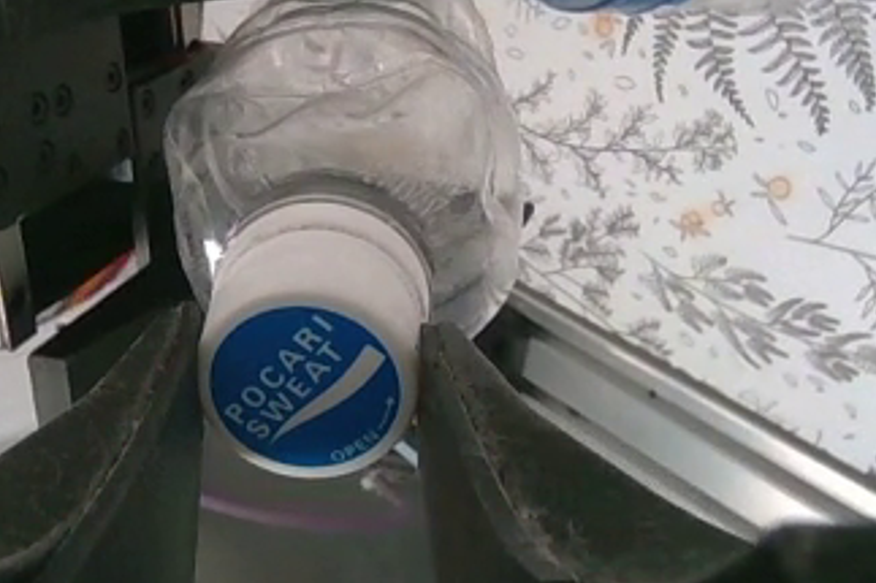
Suppose the robot's fingers can barely span the tiny white cap at pixel (318,305). Would they span the bottle at pixel (343,150)? No.
Suppose the length of the tiny white cap at pixel (318,305) minus the length of the bottle at pixel (343,150) came out above zero. Must something have gone wrong? Yes.
